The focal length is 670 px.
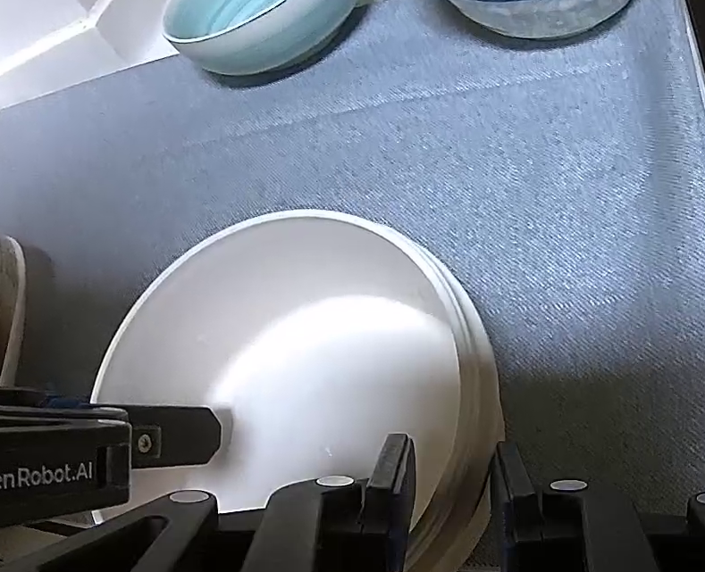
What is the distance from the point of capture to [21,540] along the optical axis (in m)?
0.25

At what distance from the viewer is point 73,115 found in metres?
0.43

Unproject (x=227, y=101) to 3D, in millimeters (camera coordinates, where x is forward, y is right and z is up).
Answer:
(355, -71, 101)

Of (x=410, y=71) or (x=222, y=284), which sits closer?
(x=222, y=284)

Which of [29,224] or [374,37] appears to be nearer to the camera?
[374,37]

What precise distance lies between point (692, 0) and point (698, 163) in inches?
4.27

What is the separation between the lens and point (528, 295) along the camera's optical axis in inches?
8.37

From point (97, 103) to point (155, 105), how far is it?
6.7 cm

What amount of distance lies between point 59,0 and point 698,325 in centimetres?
44.2

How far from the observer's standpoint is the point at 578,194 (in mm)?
225

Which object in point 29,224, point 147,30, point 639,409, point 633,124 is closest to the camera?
point 639,409

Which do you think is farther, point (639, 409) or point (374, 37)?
point (374, 37)

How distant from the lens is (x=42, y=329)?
326 millimetres

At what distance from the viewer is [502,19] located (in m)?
0.26

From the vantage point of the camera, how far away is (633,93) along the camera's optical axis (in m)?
0.24

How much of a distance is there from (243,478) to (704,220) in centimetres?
16.5

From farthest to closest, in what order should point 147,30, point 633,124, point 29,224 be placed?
1. point 147,30
2. point 29,224
3. point 633,124

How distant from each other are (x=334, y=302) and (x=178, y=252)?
0.14 m

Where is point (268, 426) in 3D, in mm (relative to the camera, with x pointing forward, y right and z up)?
(193, -25, -41)

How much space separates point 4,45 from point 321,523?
498 mm

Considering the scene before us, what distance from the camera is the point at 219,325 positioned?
0.643ft

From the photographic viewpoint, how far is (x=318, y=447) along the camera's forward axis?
0.18 m

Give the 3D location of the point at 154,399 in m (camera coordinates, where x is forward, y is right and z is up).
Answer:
(0.187, -0.059, -0.032)
